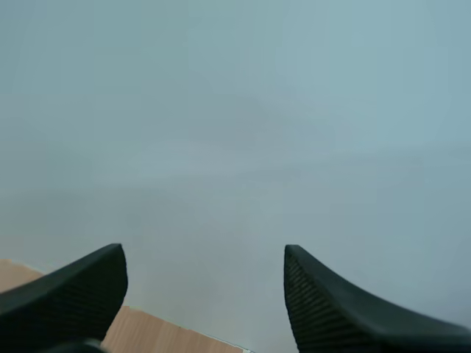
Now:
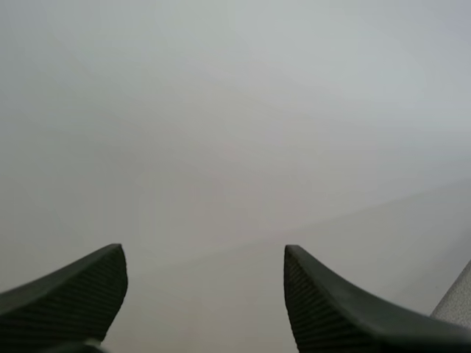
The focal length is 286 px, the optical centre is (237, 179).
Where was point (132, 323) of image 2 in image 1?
[181, 240]
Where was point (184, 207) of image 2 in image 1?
[269, 76]
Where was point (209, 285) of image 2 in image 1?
[291, 208]
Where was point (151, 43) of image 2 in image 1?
out of view
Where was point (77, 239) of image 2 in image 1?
[102, 120]
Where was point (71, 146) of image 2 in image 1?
out of view
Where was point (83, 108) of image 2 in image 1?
out of view
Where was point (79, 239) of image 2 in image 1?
[104, 120]
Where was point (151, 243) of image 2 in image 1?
[210, 136]
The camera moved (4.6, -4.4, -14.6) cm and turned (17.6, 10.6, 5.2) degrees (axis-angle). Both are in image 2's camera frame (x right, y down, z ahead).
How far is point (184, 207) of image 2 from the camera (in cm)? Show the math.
In image 1: (269, 76)
Lens distortion: small
With the camera's turn undone = (269, 76) rotated by (-17.6, -10.6, -5.2) degrees = (210, 168)
Parallax in y = 168 − 207 = -39 px
Pixels from centre = 168 − 179 = -11 px
Depth = (focal length × move down − pixels from centre × move ahead) / parallax = (286 × (-4.4) − (-11) × (-14.6)) / (-39) = (-1258.4 − 160.6) / (-39) = -1419 / (-39) = 36.4 cm
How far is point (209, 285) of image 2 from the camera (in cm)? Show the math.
In image 1: (291, 208)
Lens distortion: small
With the camera's turn undone = (291, 208) rotated by (-17.6, -10.6, -5.2) degrees = (246, 298)
Parallax in x = 246 − 209 = 37 px
Pixels from centre = 246 − 237 = 9 px
Depth = (focal length × move right − pixels from centre × move ahead) / parallax = (286 × 4.6 − 9 × (-14.6)) / 37 = (1315.6 − (-131.4)) / 37 = 1447 / 37 = 39.1 cm
